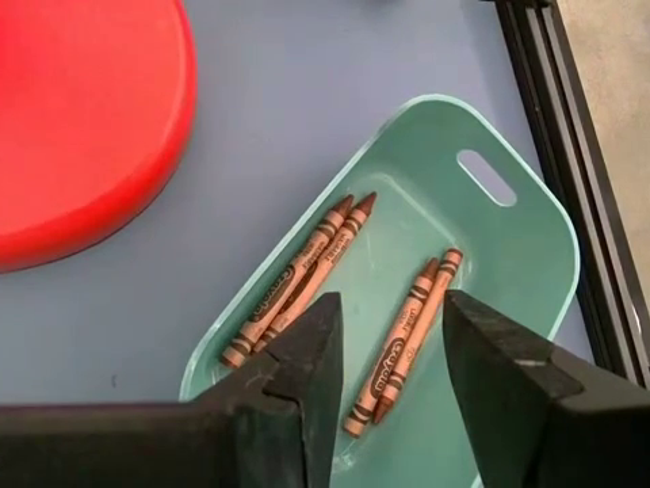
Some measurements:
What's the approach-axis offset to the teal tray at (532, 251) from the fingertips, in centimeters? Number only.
8.9
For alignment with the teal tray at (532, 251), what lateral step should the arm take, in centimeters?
7.1 to the right
